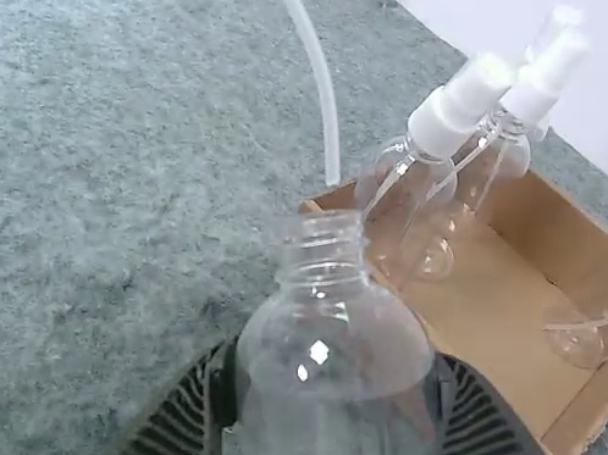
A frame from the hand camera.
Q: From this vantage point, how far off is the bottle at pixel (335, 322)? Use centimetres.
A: 11.2
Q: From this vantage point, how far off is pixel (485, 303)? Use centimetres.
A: 32.1
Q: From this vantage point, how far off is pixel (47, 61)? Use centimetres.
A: 35.8
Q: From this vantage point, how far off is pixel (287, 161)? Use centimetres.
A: 35.5
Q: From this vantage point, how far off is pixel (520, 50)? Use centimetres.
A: 47.3
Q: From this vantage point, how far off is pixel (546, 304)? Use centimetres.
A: 33.3
